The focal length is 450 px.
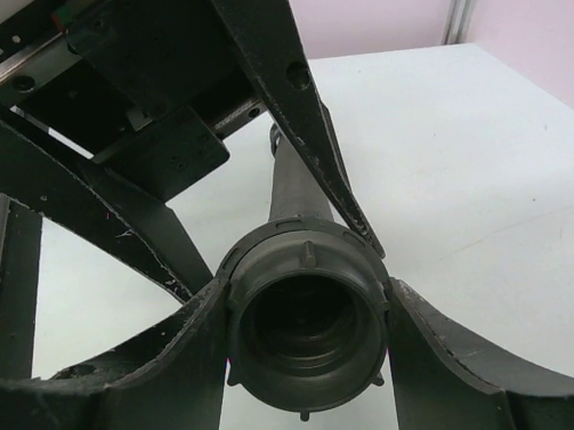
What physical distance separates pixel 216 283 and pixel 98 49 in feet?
0.249

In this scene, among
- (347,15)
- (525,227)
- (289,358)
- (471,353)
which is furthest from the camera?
(347,15)

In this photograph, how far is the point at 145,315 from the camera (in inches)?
14.42

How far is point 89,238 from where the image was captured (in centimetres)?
15.9

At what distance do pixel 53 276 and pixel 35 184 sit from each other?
0.956ft

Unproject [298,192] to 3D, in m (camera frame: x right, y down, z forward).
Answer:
(0.005, -0.010, 0.191)

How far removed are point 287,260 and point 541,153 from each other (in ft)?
1.752

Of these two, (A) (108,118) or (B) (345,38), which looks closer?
(A) (108,118)

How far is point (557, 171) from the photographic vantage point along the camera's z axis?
1.724ft

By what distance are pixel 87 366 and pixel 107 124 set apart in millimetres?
107

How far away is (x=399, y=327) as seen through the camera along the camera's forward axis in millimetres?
119

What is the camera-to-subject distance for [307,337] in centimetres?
16.6

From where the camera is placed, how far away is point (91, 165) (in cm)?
16.3

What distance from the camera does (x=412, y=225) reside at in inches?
17.58

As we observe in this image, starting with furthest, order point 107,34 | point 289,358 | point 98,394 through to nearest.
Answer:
point 289,358 → point 107,34 → point 98,394

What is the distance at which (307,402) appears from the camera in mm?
149

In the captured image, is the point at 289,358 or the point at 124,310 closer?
the point at 289,358

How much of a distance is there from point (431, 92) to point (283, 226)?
58.0 cm

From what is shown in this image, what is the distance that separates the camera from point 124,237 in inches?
6.37

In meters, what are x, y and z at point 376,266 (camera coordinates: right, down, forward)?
(0.031, 0.018, 0.156)

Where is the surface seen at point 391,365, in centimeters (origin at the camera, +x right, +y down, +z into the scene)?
(3.2, 4.6, 13.1)

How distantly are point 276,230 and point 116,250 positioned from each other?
0.059 m

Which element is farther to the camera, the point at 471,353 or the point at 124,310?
the point at 124,310
